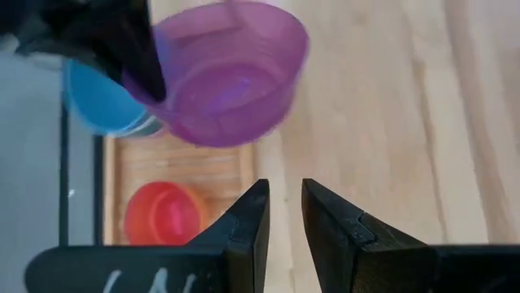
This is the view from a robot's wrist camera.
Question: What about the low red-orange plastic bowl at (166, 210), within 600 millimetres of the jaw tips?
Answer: yep

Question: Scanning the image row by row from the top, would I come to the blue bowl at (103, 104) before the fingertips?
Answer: yep

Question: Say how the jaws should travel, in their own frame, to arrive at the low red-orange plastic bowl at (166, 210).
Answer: left 156 millimetres, down 168 millimetres, forward 246 millimetres

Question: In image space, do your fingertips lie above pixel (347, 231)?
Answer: yep

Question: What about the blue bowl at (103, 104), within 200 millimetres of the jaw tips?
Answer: nope

